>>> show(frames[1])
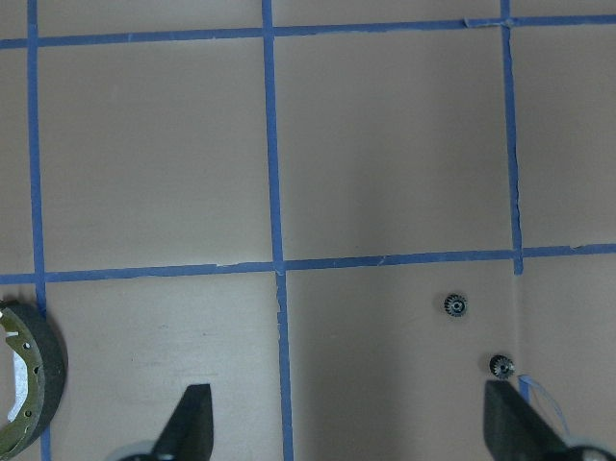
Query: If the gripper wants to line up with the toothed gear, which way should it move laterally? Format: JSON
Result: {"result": "right"}
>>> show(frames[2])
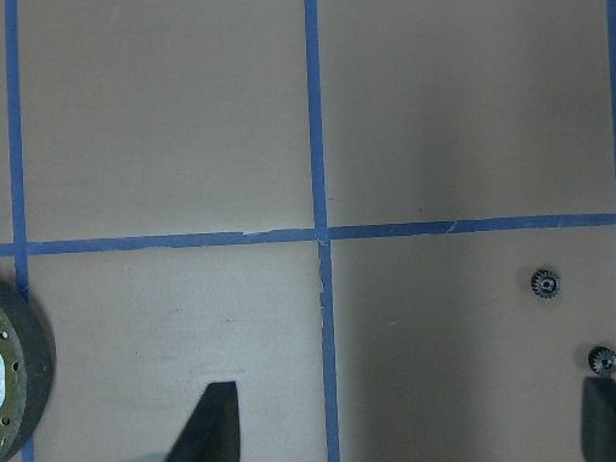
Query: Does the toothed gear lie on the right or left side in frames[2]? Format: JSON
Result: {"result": "right"}
